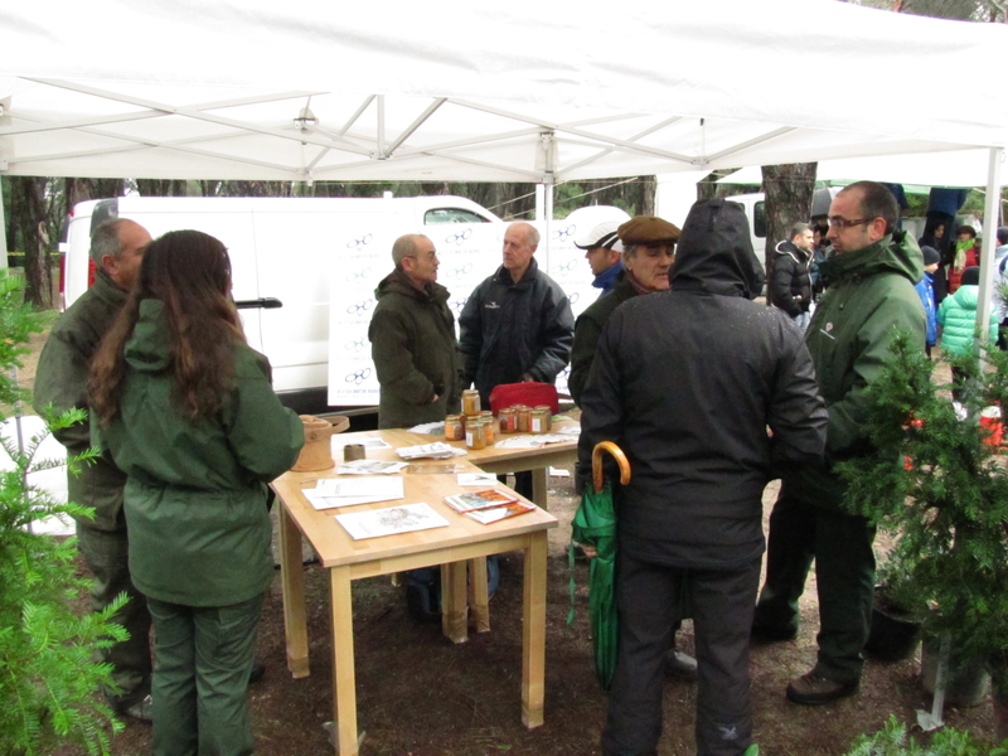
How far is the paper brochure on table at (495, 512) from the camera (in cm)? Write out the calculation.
Opposite edges: (471, 519), (535, 506)
True size ≈ 21.5 cm
Size in pixels = sqrt((535 - 471)^2 + (519 - 506)^2) = 65 px
Focal length ≈ 760 px
Distance from the camera = focal length * true size / size in pixels = 760 * 21.5 / 65 = 251.4 cm
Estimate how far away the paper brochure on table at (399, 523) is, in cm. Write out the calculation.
Opposite edges: (343, 528), (439, 514)
True size ≈ 30.9 cm
Size in pixels = sqrt((439 - 343)^2 + (528 - 514)^2) = 97 px
Distance from the camera = focal length * true size / size in pixels = 760 * 30.9 / 97 = 242.1 cm
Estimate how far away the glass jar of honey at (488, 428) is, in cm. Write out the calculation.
Opposite edges: (486, 411), (493, 444)
True size ≈ 14.8 cm
Size in pixels = sqrt((493 - 486)^2 + (444 - 411)^2) = 34 px
Distance from the camera = focal length * true size / size in pixels = 760 * 14.8 / 34 = 330.8 cm
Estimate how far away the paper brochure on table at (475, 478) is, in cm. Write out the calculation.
Opposite edges: (456, 479), (497, 479)
True size ≈ 15.3 cm
Size in pixels = 497 - 456 = 41 px
Distance from the camera = focal length * true size / size in pixels = 760 * 15.3 / 41 = 283.6 cm
